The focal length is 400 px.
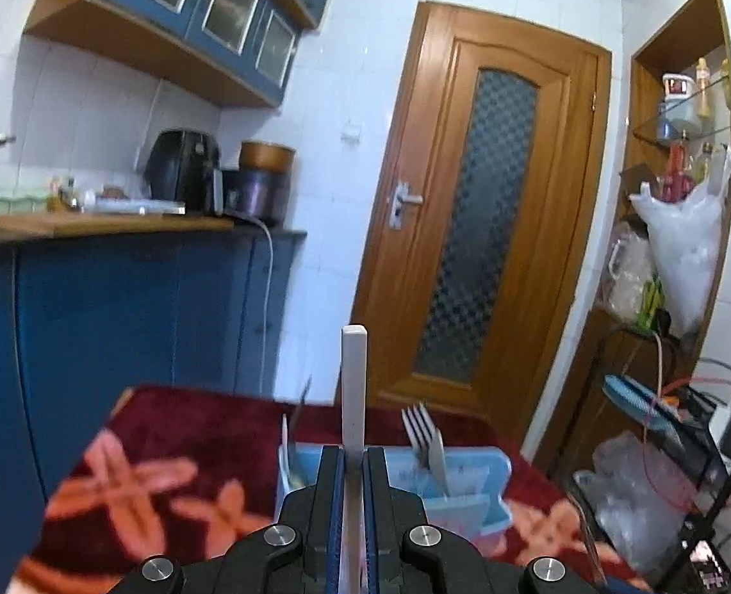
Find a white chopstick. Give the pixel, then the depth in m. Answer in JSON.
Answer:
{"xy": [353, 391], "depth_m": 0.112}

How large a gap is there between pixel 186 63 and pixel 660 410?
1.46m

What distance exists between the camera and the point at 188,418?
17.13 inches

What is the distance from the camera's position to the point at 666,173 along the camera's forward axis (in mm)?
928

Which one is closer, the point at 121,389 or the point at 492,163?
the point at 121,389

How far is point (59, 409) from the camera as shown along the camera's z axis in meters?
0.56

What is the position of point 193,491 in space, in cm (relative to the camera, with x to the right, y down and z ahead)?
(-16.3, 17.8, 31.4)

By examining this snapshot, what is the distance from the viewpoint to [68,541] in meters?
0.20

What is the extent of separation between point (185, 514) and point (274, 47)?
63.38 inches

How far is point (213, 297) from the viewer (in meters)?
1.08

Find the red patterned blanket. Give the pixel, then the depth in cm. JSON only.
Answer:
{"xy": [161, 461], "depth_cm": 34.1}

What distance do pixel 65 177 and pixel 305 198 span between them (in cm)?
96.3

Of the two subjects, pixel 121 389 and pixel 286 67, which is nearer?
pixel 121 389

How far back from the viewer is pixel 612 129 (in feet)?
4.31

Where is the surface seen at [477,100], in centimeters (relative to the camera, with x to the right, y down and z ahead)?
(43.4, -78.4, 137.7)

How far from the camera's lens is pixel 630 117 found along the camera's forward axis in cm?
118.0

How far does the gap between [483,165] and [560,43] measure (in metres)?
0.72

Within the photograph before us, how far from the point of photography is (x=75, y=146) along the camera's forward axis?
911 mm

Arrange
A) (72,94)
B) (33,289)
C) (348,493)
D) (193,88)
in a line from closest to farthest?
(348,493) < (33,289) < (72,94) < (193,88)
